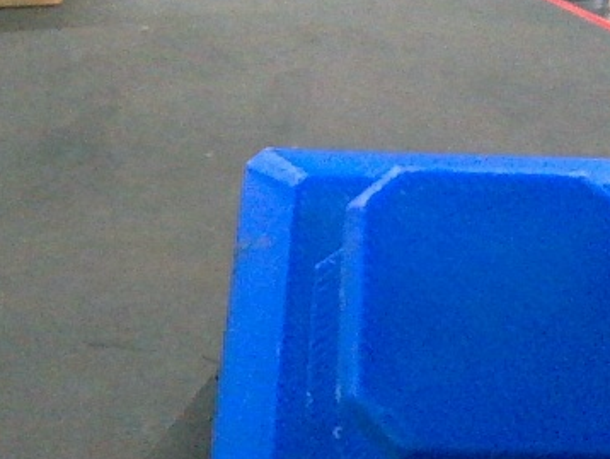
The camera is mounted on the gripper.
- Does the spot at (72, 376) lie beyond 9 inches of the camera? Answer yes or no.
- yes
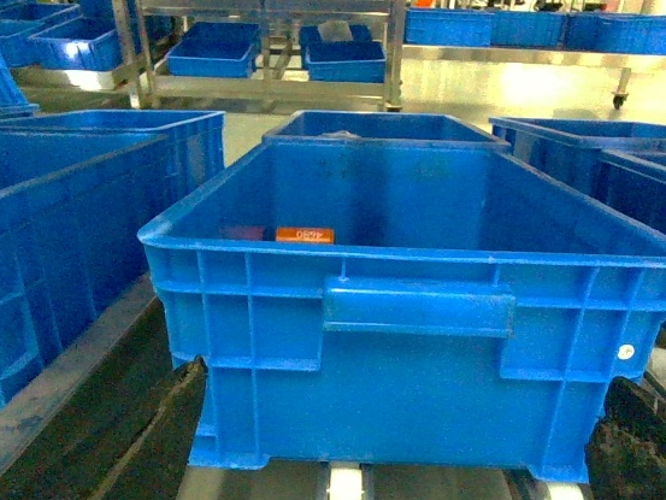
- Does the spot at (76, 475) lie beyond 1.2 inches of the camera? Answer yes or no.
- yes
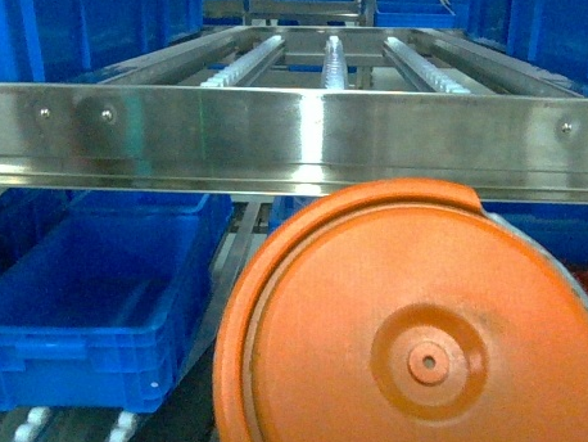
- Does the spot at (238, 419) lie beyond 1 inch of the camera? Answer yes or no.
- yes
